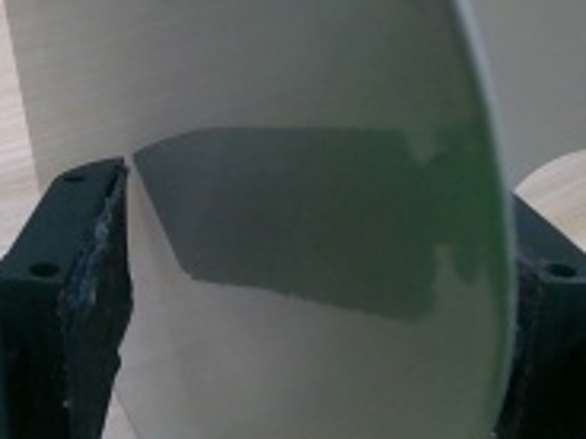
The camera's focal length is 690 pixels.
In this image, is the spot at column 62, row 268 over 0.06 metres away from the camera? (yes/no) Yes.
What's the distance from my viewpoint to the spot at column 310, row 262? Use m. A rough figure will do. The camera is 0.08 metres from the spot at column 310, row 262.
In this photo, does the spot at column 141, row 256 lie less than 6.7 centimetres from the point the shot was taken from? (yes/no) No.
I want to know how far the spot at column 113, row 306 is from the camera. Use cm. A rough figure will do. Roughly 9 centimetres from the viewpoint.
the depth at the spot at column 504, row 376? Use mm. Looks like 65 millimetres.
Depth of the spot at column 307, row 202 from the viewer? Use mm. 74 millimetres.
